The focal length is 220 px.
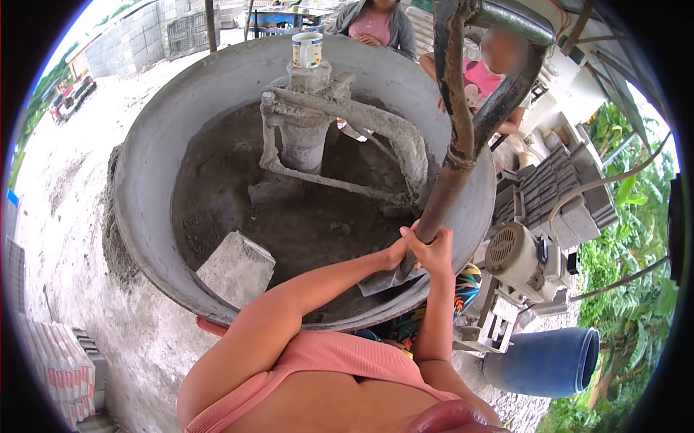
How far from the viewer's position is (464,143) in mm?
165

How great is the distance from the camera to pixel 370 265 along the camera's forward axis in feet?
1.482

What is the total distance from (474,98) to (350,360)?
104.6 cm

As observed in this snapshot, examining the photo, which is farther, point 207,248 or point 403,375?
point 207,248

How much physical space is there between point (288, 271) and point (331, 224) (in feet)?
0.892

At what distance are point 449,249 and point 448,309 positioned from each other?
122mm

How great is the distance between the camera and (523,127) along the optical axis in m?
2.231

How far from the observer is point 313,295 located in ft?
1.270

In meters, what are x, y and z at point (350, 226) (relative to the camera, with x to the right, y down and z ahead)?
(0.022, -0.013, 0.961)

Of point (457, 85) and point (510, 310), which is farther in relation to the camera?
point (510, 310)

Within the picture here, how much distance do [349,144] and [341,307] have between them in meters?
0.835

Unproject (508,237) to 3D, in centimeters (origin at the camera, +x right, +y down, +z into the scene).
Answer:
(67.8, 3.6, 74.6)

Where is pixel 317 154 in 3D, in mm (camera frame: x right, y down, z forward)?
(-109, -289, 815)

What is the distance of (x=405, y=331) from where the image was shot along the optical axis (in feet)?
1.586

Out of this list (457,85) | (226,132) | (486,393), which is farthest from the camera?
(486,393)

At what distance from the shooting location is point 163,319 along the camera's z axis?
1.016 meters

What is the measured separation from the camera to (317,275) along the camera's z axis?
0.406m

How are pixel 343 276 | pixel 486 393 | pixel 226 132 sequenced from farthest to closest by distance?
pixel 486 393 > pixel 226 132 > pixel 343 276

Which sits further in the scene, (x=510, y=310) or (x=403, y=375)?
(x=510, y=310)

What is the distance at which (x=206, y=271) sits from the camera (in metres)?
1.245

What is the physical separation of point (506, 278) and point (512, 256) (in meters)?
0.099

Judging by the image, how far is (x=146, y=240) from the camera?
0.449 metres

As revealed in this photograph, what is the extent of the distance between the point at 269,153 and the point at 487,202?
0.737 m
